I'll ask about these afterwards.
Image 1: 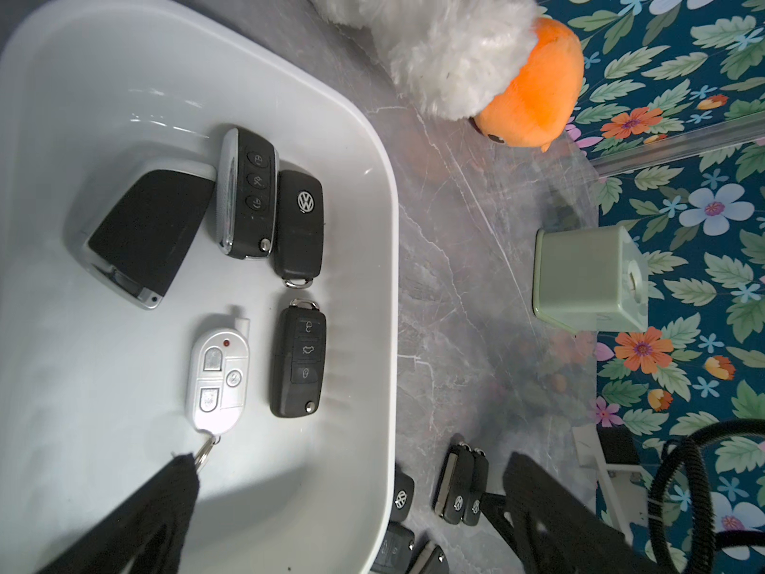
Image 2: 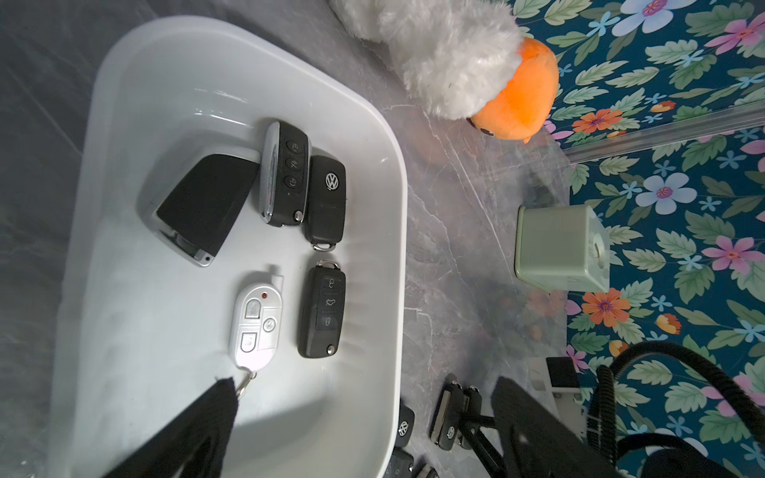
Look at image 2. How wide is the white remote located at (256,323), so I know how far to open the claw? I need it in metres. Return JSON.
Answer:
{"estimate_m": 0.030}
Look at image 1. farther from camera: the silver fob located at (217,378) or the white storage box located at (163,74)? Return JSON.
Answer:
{"estimate": "silver fob"}
